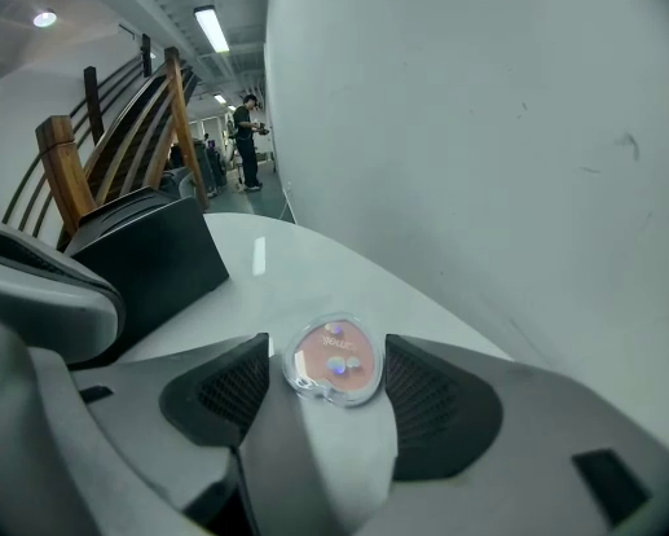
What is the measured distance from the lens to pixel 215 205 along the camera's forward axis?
2701 millimetres

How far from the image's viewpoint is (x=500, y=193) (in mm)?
111

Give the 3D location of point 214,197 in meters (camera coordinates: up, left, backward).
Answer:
(1.230, 2.162, -3.007)

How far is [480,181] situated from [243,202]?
305.7 centimetres

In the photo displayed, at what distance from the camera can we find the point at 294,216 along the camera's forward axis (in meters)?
1.89

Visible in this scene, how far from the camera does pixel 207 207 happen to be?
2533 mm

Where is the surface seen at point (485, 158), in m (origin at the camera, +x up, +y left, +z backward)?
(0.077, -0.114, -0.112)

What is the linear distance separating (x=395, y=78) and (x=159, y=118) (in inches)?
106.23

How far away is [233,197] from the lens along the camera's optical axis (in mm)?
2916

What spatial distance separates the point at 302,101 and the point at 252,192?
2.86 m

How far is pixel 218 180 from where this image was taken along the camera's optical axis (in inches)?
135.74

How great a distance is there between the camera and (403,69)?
13.8cm

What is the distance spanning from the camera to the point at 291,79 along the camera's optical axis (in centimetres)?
64.0
